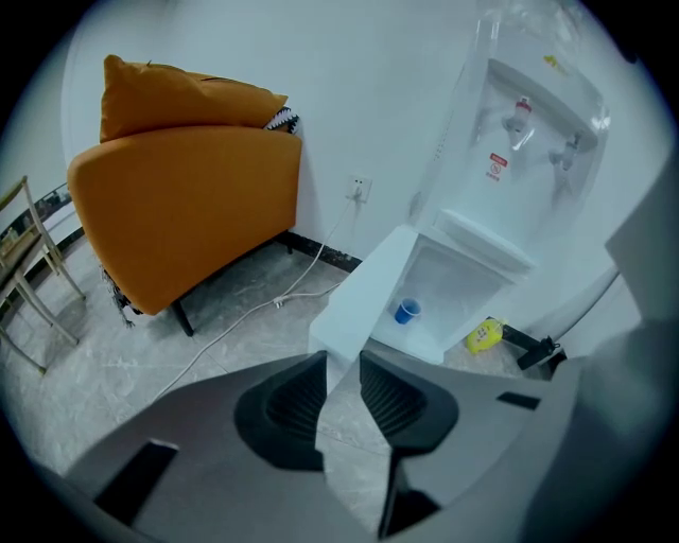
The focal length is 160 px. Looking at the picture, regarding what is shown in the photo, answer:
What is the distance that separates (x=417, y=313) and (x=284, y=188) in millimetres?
645

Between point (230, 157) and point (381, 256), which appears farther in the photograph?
point (230, 157)

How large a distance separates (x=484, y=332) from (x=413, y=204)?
57.0 centimetres

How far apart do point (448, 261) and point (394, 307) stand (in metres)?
0.224

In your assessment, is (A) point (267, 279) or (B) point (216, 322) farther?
(A) point (267, 279)

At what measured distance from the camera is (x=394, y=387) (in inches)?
2.65

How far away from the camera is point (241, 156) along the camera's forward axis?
0.331 metres

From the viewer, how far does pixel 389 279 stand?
0.144 m

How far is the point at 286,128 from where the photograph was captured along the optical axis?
479 millimetres

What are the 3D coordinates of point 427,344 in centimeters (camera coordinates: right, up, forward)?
(29.0, -24.0, 47.1)

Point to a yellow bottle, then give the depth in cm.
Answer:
(484, 335), 48.2 cm

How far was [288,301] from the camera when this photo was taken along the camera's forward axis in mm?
574

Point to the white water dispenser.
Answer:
(521, 160)

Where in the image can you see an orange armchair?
(180, 200)

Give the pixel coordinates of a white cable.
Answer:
[277, 300]

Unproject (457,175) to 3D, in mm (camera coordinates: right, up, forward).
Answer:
(197, 164, 209)

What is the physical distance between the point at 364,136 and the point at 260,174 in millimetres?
359

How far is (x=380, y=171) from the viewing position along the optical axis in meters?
0.480

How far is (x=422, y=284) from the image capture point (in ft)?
1.533

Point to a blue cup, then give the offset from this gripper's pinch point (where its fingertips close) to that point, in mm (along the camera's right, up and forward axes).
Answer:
[406, 311], offset (190, -63, 340)

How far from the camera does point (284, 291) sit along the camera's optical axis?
1.993ft

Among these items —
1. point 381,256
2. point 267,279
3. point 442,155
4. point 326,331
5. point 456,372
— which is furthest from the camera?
point 267,279
